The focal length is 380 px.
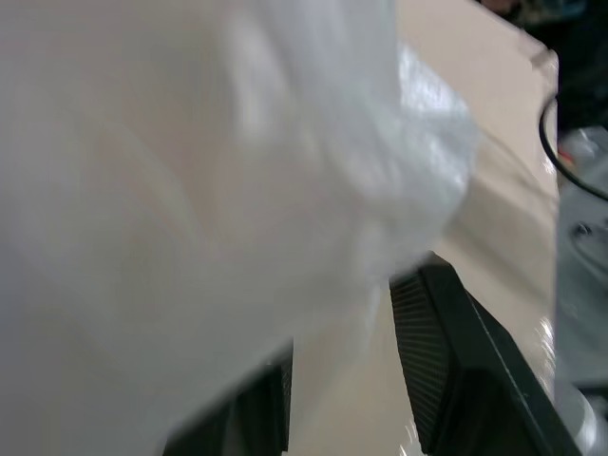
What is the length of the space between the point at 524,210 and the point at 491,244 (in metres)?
0.058

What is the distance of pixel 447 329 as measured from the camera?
6.2cm

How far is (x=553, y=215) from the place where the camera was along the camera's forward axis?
277 millimetres

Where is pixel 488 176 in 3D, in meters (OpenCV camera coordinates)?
(0.135, -0.040, 0.273)

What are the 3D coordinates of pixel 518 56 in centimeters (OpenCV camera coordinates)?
(24.7, -20.3, 42.8)

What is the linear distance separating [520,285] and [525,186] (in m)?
0.101

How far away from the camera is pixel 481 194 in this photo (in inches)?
10.20

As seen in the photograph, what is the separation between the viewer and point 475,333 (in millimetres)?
61

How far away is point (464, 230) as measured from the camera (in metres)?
0.237

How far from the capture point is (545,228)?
0.265 metres

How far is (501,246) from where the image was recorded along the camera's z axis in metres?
0.237

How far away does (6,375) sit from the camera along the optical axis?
12.5cm

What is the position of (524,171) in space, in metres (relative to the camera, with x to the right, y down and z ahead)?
(0.175, -0.047, 0.295)

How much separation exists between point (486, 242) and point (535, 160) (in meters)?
0.126

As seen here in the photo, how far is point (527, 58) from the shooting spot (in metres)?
0.434
